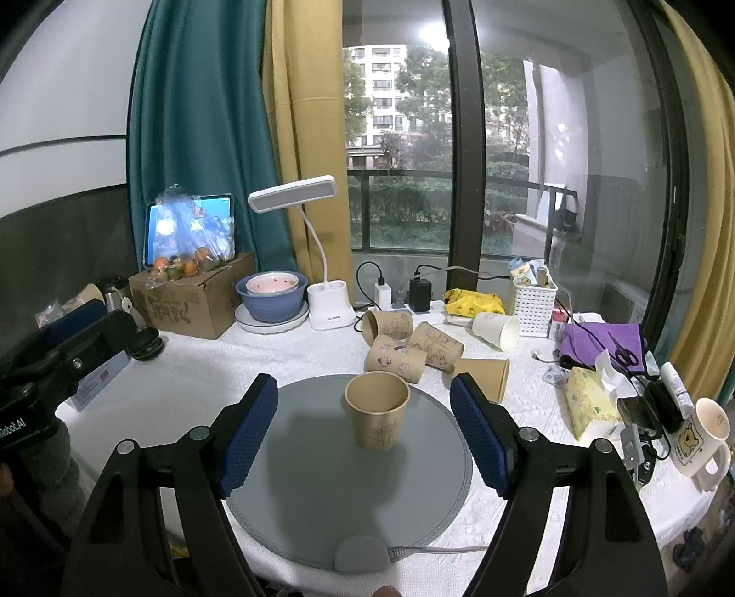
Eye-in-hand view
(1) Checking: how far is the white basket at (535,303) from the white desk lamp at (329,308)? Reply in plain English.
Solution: About 447 mm.
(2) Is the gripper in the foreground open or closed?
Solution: wide open
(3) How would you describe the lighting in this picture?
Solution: daylight from the window, fairly even
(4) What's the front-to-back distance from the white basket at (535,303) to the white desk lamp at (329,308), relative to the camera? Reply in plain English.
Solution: About 119 mm further away.
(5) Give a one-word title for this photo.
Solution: Workspace
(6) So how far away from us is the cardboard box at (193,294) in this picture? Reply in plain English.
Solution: Approximately 483 mm.
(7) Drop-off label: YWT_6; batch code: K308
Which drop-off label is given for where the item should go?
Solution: The drop-off label given is YWT_6.
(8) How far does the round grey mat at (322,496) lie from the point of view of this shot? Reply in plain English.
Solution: I'd say 246 mm.
